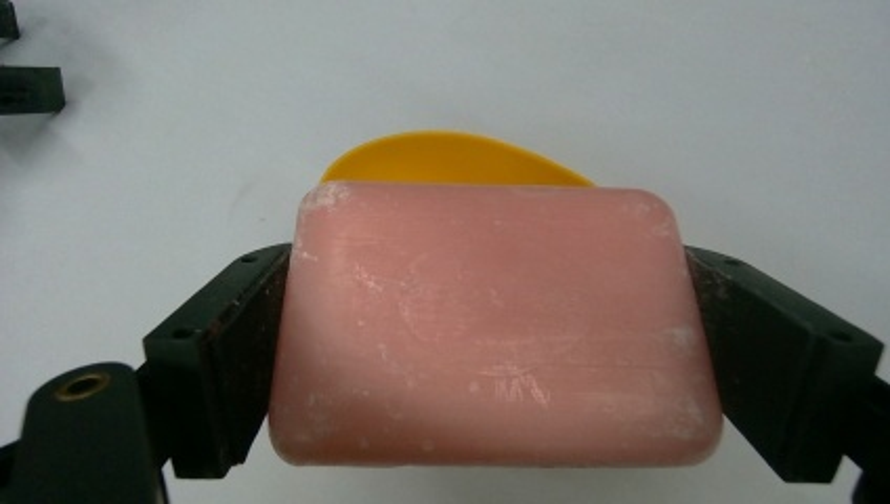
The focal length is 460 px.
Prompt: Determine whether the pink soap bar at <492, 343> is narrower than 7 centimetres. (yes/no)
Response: Yes.

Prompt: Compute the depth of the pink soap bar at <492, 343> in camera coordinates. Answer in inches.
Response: Around 3.0 inches.

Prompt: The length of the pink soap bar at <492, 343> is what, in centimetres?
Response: Around 7.3 centimetres.

